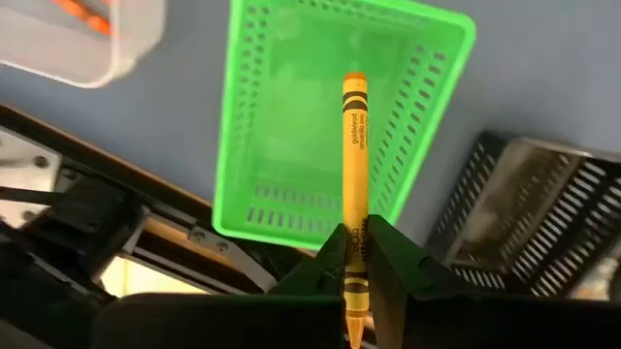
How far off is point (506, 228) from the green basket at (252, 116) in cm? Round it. 24 centimeters
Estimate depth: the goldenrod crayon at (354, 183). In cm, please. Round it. 10 centimeters
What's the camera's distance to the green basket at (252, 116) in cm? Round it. 21 centimeters
